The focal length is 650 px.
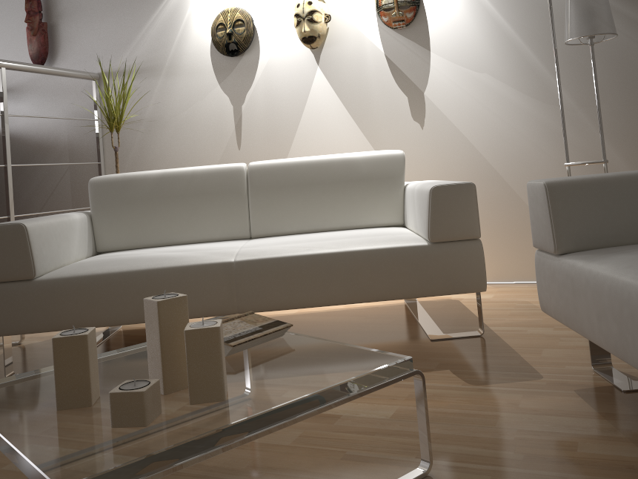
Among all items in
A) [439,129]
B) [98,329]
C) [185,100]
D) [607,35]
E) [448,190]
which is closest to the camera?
[448,190]

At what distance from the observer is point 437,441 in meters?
1.62

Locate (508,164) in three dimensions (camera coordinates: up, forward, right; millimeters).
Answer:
(387, 3357, 990)

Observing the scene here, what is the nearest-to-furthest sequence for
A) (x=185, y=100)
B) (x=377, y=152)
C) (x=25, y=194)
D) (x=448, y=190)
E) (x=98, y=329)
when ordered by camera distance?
(x=448, y=190) → (x=377, y=152) → (x=98, y=329) → (x=185, y=100) → (x=25, y=194)

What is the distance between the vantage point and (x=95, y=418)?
123cm

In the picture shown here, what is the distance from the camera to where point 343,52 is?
3.66 meters

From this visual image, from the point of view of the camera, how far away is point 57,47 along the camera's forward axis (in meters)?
4.57

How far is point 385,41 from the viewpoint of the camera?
3.54 metres

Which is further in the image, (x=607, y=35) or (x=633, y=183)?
(x=607, y=35)

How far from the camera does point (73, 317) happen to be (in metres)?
2.34

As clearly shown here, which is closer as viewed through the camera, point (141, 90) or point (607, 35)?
point (607, 35)

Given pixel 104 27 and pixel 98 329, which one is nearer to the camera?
pixel 98 329

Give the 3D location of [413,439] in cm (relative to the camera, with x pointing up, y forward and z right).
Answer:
(-47, 165, 23)

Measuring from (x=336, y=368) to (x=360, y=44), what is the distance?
262 centimetres

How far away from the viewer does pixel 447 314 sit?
2900 millimetres

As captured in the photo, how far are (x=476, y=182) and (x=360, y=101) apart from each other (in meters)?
0.80

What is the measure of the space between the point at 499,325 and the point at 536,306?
0.35 metres

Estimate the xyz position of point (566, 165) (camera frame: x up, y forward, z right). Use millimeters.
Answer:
(312, 2733, 1052)

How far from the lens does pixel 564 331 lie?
8.06ft

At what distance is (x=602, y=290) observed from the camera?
1.49 metres

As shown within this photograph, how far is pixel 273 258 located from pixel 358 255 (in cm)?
30

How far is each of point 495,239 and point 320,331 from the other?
1186mm

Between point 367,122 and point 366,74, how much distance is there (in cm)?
28
